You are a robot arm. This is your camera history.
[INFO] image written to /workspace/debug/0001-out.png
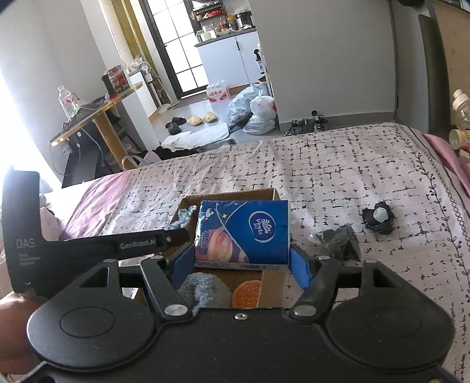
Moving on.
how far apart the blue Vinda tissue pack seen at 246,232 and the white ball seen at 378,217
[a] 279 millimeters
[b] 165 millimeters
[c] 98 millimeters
a
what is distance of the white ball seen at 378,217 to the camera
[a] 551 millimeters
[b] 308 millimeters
b
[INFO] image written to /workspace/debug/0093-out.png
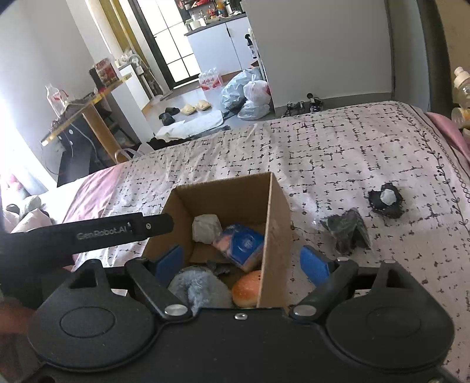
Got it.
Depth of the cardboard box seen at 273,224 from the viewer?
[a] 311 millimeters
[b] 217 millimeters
b
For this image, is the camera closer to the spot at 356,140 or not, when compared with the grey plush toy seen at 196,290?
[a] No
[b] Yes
a
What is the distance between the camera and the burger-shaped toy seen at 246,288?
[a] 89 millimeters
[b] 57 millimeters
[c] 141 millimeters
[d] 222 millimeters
d
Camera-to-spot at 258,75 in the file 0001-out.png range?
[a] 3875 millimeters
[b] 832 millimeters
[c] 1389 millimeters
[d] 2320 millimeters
d
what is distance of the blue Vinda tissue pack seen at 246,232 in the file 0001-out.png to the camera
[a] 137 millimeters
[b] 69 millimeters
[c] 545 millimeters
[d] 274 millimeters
a
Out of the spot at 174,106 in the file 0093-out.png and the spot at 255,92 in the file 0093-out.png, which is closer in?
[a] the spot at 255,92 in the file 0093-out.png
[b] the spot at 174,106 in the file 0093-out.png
a
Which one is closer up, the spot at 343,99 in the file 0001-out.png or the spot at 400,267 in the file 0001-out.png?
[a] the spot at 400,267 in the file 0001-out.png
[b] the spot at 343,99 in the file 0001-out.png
a
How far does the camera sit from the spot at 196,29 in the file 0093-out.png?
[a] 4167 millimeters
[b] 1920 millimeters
b
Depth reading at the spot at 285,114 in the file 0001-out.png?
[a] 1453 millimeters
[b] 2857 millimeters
a
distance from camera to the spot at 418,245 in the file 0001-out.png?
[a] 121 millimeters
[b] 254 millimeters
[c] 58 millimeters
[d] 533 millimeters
b
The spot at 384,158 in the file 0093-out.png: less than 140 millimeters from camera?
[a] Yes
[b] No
b
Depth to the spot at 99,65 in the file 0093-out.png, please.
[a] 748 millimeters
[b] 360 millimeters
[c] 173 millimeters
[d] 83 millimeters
a
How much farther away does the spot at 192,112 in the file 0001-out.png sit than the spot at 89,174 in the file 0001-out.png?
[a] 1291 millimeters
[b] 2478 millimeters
a
